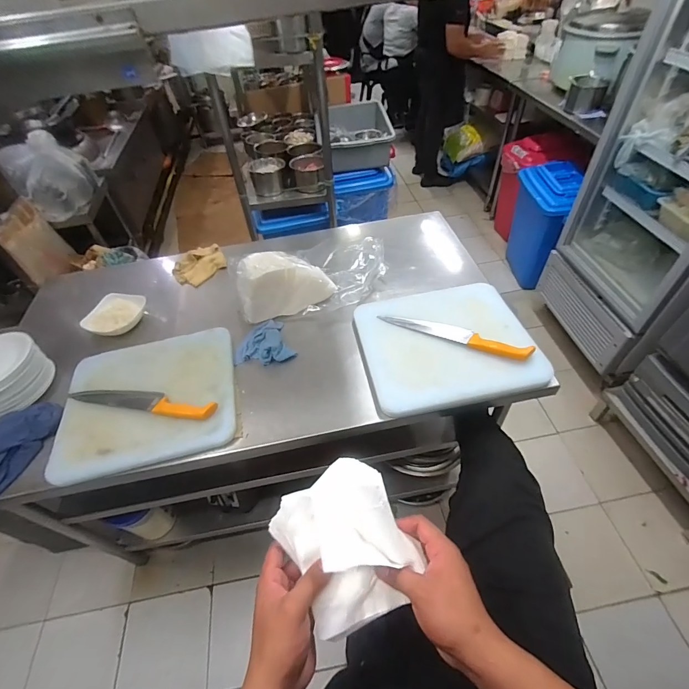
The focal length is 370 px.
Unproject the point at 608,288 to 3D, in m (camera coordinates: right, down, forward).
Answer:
(1.096, -0.233, 1.541)

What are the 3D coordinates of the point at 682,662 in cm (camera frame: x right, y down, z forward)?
(102.8, 96.5, 112.8)

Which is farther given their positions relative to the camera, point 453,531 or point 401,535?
point 453,531

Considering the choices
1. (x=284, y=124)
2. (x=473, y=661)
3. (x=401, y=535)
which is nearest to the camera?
(x=473, y=661)

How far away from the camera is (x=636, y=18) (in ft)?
5.63

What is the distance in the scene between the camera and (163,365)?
0.89 meters

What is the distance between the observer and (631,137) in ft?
4.47

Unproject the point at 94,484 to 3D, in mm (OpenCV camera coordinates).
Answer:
(-512, 287, 759)

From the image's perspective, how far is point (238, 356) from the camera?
0.95 meters

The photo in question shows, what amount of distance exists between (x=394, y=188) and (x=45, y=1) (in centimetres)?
187.0

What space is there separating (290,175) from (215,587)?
1764mm

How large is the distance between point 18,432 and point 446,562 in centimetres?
94.3

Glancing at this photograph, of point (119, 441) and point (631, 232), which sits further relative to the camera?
point (631, 232)

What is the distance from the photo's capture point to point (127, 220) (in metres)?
2.28

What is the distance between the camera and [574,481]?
1.50 m

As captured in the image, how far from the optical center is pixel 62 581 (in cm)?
141.0

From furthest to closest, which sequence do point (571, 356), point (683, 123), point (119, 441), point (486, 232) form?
1. point (486, 232)
2. point (571, 356)
3. point (683, 123)
4. point (119, 441)

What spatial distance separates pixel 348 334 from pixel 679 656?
1.42 meters

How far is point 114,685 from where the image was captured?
3.925ft

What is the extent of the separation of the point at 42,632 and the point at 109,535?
462 mm

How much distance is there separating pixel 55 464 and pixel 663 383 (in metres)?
1.81

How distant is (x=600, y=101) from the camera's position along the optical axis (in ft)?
5.69

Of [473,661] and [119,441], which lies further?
[119,441]
